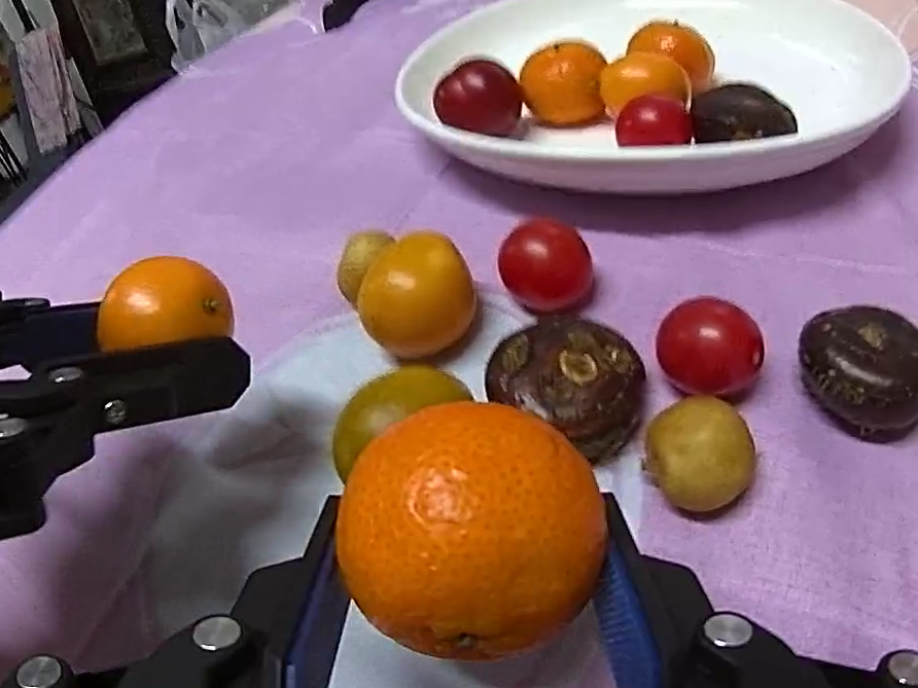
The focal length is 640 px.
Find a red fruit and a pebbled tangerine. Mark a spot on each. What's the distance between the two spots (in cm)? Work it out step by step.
Red fruit: pixel (709, 346), depth ~ 15.5 cm
Pebbled tangerine: pixel (469, 527), depth ~ 8.6 cm
Offset in the image plane ~ 6.6 cm
Depth offset = 15.5 - 8.6 = 6.9 cm
Total distance = sqrt(offset in the image plane**2 + depth offset**2) = sqrt(6.6**2 + 6.9**2) = 9.5 cm
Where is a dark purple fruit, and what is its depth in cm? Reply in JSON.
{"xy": [870, 364], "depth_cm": 14.0}
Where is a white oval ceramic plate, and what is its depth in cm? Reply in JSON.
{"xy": [812, 48], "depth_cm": 28.3}
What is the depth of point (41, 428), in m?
0.095
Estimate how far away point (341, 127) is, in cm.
35.0
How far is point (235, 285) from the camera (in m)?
0.266
